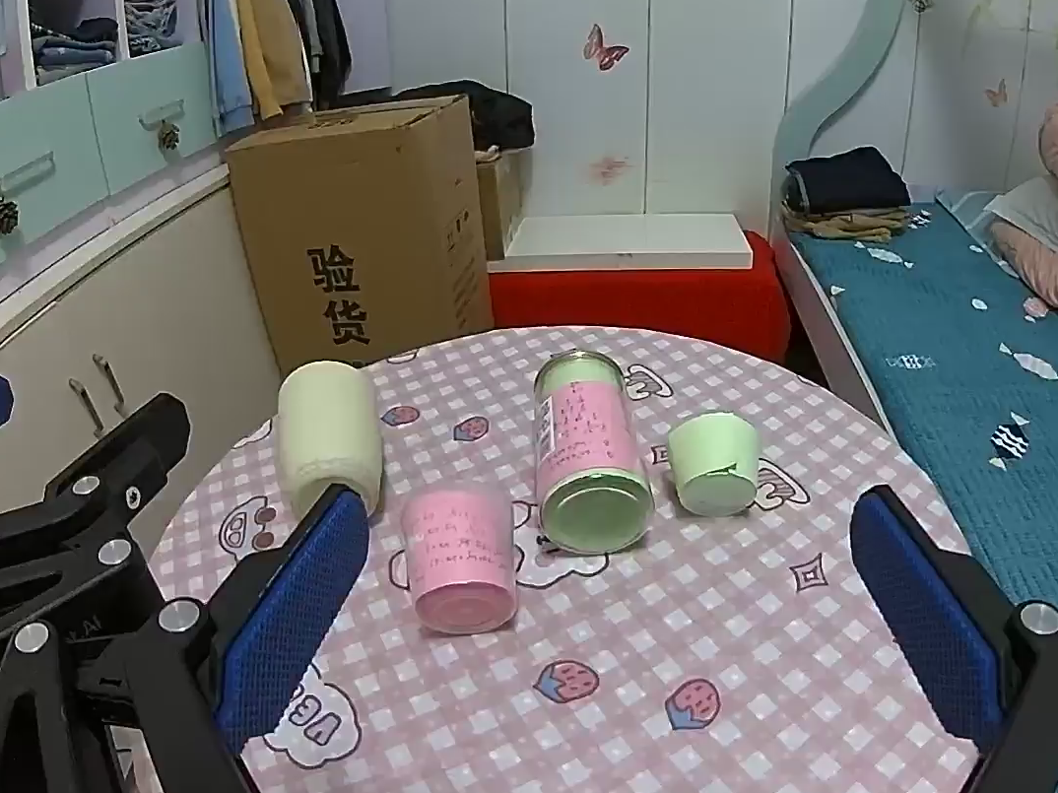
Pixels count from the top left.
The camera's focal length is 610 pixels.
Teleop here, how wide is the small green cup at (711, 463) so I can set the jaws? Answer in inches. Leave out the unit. 2.2
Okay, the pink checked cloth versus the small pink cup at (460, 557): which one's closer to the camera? pink checked cloth
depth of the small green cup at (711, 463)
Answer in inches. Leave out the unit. 13.8
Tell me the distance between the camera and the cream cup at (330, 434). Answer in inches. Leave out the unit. 14.1
